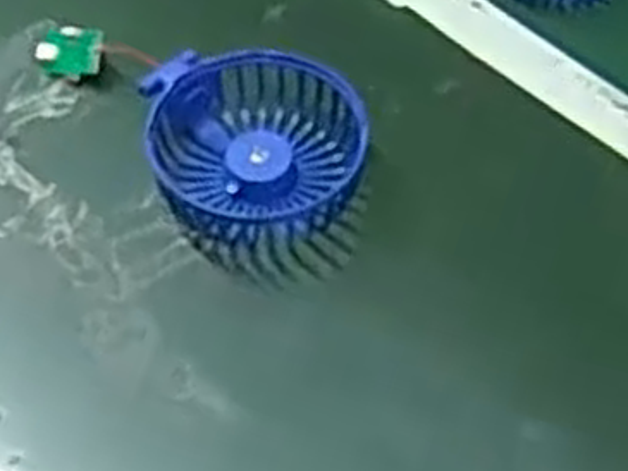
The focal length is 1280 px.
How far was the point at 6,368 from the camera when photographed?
497 millimetres

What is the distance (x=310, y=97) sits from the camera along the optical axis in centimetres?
54.1

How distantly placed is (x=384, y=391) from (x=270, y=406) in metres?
0.044

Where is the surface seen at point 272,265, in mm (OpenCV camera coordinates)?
(-16, 12, 517)

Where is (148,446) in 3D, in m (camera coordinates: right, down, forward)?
(-0.061, 0.078, 0.484)

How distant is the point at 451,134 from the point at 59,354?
0.190 metres

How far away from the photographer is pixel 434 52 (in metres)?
0.590

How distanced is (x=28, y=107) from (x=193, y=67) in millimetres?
82

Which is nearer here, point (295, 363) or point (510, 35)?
point (295, 363)

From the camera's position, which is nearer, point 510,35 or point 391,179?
point 391,179

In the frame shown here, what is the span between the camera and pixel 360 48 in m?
0.591

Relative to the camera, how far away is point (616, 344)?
0.492m

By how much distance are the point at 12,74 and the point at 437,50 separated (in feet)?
0.634

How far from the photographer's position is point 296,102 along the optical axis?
54.0 cm

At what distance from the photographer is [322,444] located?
488mm

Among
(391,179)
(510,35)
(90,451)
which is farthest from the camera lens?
(510,35)

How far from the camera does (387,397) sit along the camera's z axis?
0.495 metres

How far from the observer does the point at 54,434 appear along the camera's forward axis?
48.4 centimetres

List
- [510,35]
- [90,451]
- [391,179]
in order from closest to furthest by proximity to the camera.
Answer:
[90,451], [391,179], [510,35]

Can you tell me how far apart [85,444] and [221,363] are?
5.9cm

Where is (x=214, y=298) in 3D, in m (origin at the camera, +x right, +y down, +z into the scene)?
(-0.039, 0.025, 0.513)

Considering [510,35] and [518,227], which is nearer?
[518,227]
